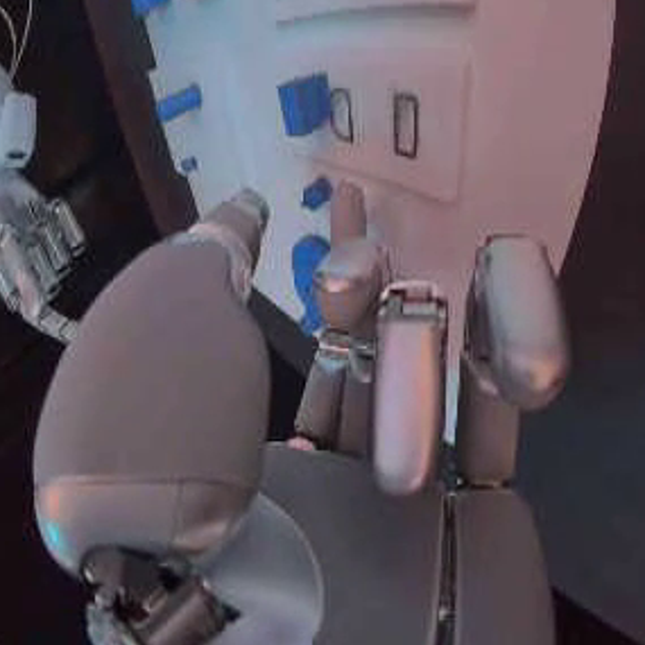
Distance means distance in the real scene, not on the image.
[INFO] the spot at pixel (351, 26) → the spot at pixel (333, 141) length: 0.051m
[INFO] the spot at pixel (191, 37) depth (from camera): 0.183m
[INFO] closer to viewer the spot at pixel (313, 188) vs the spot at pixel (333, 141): The spot at pixel (333, 141)
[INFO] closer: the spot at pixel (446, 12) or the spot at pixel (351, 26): The spot at pixel (446, 12)
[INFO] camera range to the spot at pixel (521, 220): 0.115m
